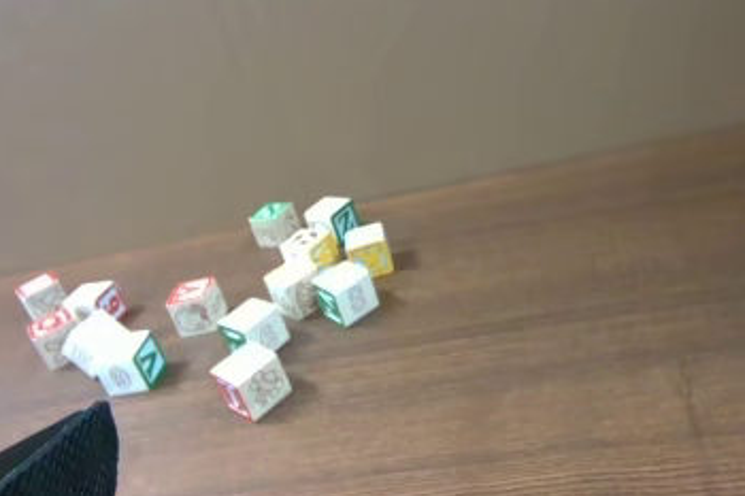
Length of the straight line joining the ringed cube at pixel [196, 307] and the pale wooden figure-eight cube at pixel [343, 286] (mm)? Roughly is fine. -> approximately 119 mm
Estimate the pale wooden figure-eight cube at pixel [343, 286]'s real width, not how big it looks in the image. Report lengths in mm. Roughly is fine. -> approximately 40 mm
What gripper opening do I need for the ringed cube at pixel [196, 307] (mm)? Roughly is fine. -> approximately 37 mm
